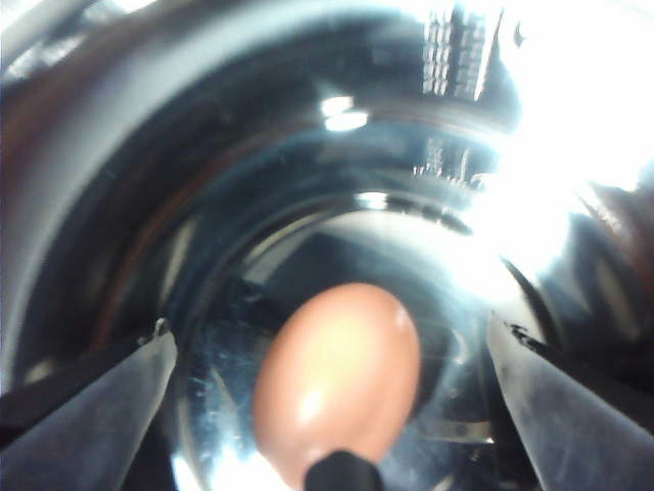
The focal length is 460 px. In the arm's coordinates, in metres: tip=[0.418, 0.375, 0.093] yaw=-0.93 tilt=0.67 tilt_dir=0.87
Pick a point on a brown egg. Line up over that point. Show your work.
Brown egg: at (336, 378)
Going straight down, the gripper lands at: (334, 333)
Error right in the picture: about 0.004 m
Error up in the picture: about -0.013 m
Picture right, in the arm's axes = (cos(yaw), sin(yaw)) = (cos(-0.93), sin(-0.93)) = (0.598, -0.802)
Picture up, in the arm's axes = (-sin(yaw), cos(yaw)) = (0.802, 0.598)
Move = error right * picture right + error up * picture up = 0.004 * (0.598, -0.802) + (-0.013) * (0.802, 0.598) = (-0.008, -0.011) m
New position = tip + move = (0.418, 0.375) + (-0.008, -0.011) = (0.410, 0.364) m
Length of the move = sqrt((-0.008)^2 + (-0.011)^2) = 0.014 m
Lined up already (within 0.02 m)? 0.014 < 0.02, so yes
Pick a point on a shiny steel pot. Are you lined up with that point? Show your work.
Shiny steel pot: at (255, 153)
Going straight down, the gripper lands at: (334, 333)
Error right in the picture: about -0.030 m
Error up in the picture: about 0.062 m
Picture right, in the arm's axes = (cos(yaw), sin(yaw)) = (cos(-0.93), sin(-0.93)) = (0.598, -0.802)
Picture up, in the arm's axes = (-sin(yaw), cos(yaw)) = (0.802, 0.598)
Move = error right * picture right + error up * picture up = -0.030 * (0.598, -0.802) + 0.062 * (0.802, 0.598) = (0.032, 0.061) m
New position = tip + move = (0.418, 0.375) + (0.032, 0.061) = (0.450, 0.436) m
Length of the move = sqrt(0.032^2 + 0.061^2) = 0.069 m
Lined up (within 0.02 m)? 0.069 >= 0.02, so no
